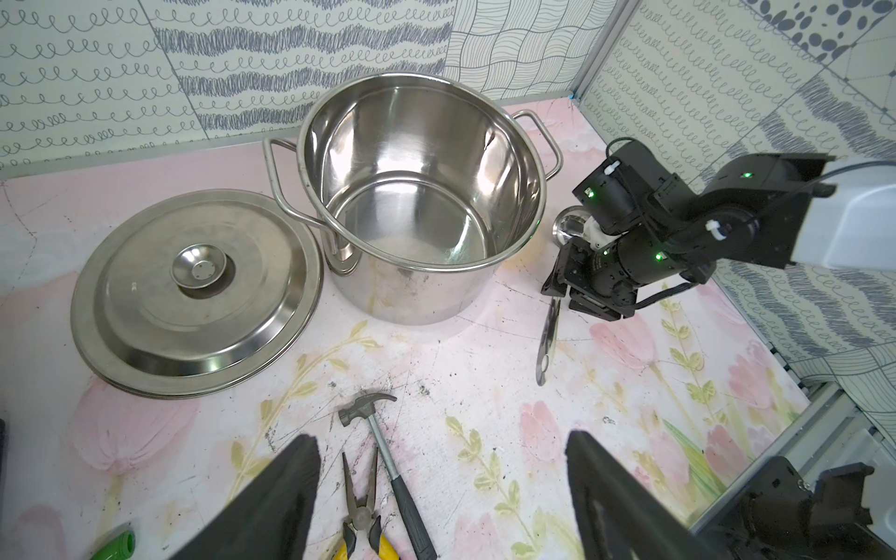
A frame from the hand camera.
The round steel lid: how far in front of the fingers, along the direction the hand points (millimetres)? Reply in plain English.
Still 261 millimeters.
Which way, and how far, should the hand shift sideways to be centered on the round steel lid (millimetres)? Reply in plain English.
About 289 millimeters left.
